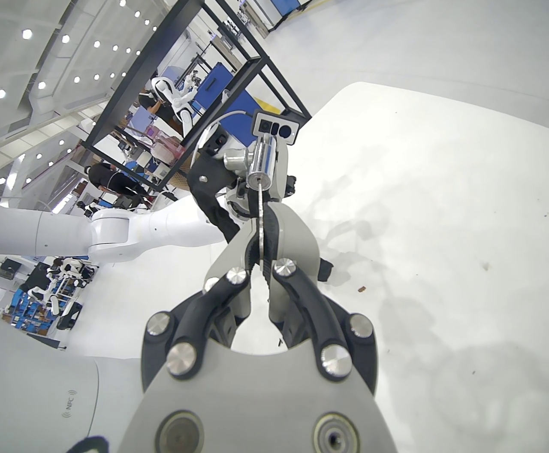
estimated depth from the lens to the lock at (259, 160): 0.146 m
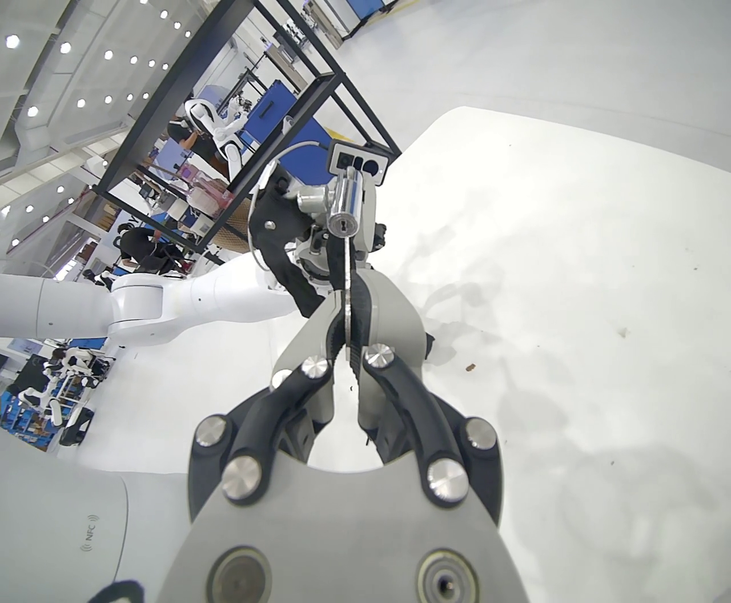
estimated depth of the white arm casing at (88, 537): 0.258 m
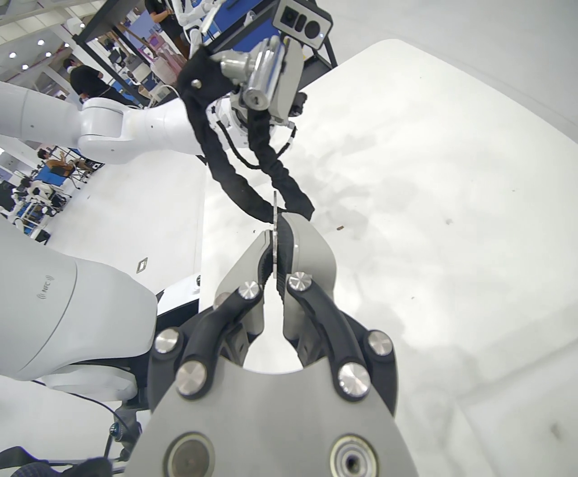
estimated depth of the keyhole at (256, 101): 0.145 m
